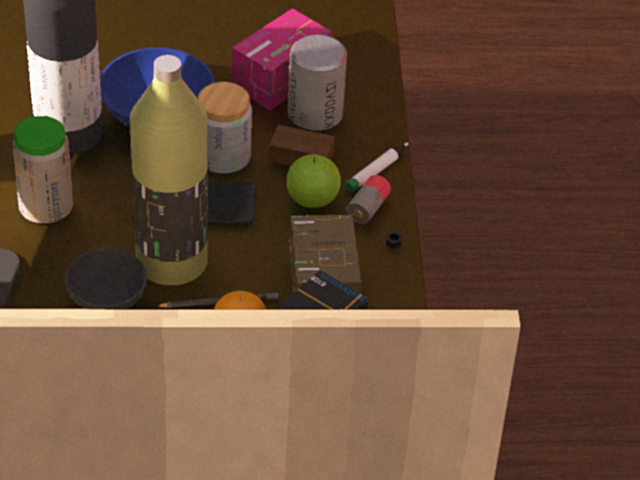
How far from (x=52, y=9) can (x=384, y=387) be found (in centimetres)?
80.9

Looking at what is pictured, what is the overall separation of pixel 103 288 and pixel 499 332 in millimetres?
746

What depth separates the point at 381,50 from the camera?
257.4 cm

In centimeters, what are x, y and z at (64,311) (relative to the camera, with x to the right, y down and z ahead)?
(-22.1, 6.2, 158.9)

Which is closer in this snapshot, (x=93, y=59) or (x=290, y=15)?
(x=93, y=59)

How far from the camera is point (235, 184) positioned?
7.724ft

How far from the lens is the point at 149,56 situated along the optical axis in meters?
2.481

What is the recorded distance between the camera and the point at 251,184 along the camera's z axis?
92.73 inches

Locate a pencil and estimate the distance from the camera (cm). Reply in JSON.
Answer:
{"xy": [211, 301], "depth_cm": 220.8}

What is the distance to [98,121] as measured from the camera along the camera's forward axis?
2.393m

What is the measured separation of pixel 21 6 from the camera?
261.2 centimetres

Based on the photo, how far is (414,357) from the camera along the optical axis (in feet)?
5.320

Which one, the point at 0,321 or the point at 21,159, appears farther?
the point at 21,159

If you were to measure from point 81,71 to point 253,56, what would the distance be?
0.254 m

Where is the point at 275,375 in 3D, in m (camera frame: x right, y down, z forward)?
(-0.040, 0.121, 1.632)

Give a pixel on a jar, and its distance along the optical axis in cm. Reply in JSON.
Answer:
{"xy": [227, 126], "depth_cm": 231.8}

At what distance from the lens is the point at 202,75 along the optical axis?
2.462 meters

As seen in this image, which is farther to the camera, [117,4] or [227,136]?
[117,4]

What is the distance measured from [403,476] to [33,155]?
71.7 centimetres
